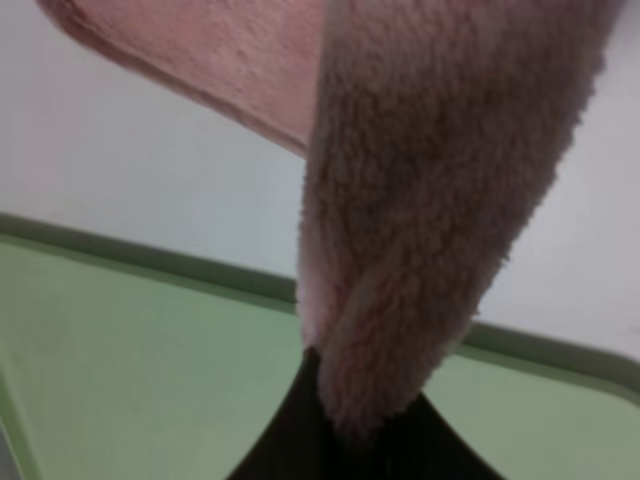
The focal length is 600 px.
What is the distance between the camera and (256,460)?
0.083 metres

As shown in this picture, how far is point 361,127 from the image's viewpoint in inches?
5.52

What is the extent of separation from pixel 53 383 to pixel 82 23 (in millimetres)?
231

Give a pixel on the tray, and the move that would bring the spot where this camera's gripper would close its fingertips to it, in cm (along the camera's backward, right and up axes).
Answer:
(130, 351), offset (-20.6, -10.9, -2.8)

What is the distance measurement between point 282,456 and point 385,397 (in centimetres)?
2.1

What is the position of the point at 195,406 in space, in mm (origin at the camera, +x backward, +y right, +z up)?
(-333, -71, -89)

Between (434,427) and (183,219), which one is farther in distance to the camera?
(183,219)

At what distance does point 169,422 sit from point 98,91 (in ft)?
0.624

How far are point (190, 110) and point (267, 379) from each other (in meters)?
0.136

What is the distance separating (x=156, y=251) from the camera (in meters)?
0.293

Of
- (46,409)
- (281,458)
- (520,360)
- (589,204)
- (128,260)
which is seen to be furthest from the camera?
(46,409)

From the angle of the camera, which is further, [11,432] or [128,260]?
[11,432]

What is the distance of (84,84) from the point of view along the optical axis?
25.7 centimetres

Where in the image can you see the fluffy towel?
[429,190]

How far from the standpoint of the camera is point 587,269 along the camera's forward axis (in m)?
0.219

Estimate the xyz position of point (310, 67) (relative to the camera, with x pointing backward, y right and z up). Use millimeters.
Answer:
(-213, -5, 62)

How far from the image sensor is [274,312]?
10.99 inches

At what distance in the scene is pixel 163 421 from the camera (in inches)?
13.81

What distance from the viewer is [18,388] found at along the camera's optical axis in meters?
0.395
